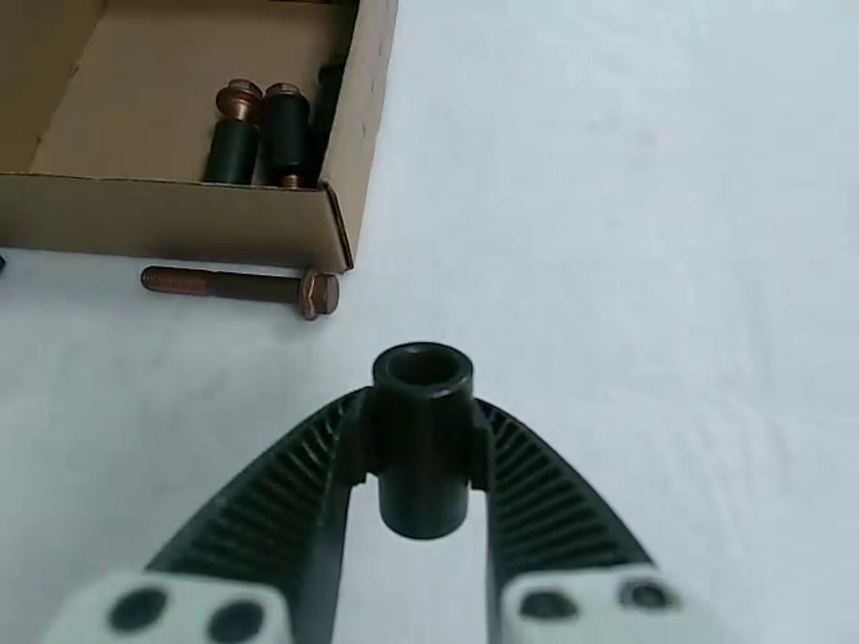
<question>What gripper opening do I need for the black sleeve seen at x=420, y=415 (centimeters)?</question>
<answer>2.4</answer>
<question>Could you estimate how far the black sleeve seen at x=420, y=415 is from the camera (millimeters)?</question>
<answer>118</answer>
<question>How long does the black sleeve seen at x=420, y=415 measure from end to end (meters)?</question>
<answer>0.043</answer>
